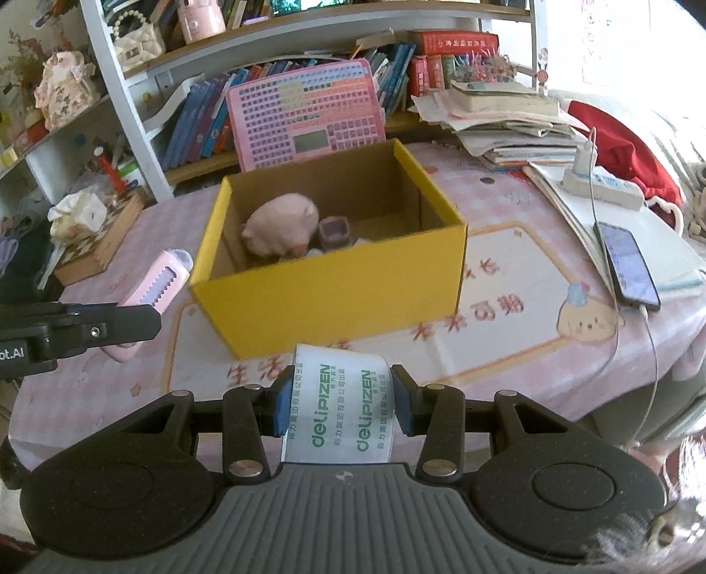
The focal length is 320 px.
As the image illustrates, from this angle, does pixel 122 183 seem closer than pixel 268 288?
No

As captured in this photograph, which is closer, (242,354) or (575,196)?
(242,354)

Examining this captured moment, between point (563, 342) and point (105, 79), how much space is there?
905 millimetres

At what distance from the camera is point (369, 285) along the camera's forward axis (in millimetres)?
287

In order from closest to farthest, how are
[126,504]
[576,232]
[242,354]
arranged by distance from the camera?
1. [126,504]
2. [242,354]
3. [576,232]

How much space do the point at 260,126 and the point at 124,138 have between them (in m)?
0.42

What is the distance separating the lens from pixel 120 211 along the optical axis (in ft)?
1.99

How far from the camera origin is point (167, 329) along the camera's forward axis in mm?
394

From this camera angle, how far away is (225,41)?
55.2 centimetres

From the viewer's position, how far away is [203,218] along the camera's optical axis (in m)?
0.58

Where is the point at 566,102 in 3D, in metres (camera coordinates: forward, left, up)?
(0.716, -0.703, 0.595)

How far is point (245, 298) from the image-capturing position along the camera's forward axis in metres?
0.28

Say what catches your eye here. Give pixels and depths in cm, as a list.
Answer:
- pink plush pig (282,232): 39.3 cm
- tabletop (507,353): 29.6 cm
- yellow box (335,282): 27.8 cm

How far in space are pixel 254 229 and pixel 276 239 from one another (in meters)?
0.04

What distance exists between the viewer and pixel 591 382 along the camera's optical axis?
0.26 metres

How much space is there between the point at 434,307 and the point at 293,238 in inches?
7.32

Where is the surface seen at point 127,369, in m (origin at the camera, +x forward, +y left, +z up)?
(0.357, 0.279, -0.098)

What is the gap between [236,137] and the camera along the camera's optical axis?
627 millimetres
